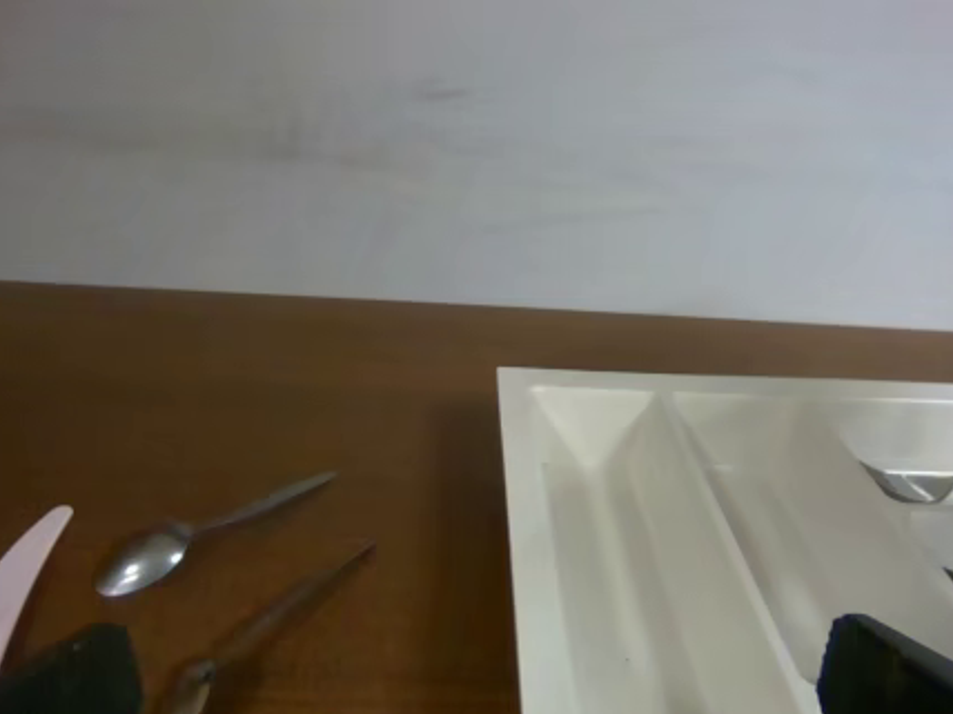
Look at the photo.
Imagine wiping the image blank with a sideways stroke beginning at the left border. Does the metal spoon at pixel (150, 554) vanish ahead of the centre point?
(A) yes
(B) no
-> A
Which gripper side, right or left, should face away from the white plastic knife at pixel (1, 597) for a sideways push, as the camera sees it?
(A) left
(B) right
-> B
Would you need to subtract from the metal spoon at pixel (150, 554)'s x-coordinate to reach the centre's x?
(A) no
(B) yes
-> A
